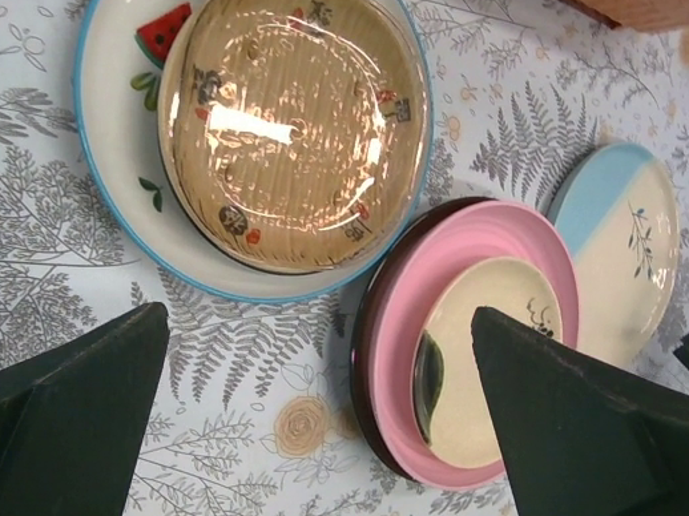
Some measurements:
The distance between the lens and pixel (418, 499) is 39.1 centimeters.
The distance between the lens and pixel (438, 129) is 36.0 centimeters.
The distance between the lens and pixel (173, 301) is 27.4 centimeters.
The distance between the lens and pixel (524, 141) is 41.0 centimeters.
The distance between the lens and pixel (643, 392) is 8.6 centimeters.
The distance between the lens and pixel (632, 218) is 50.1 centimeters.
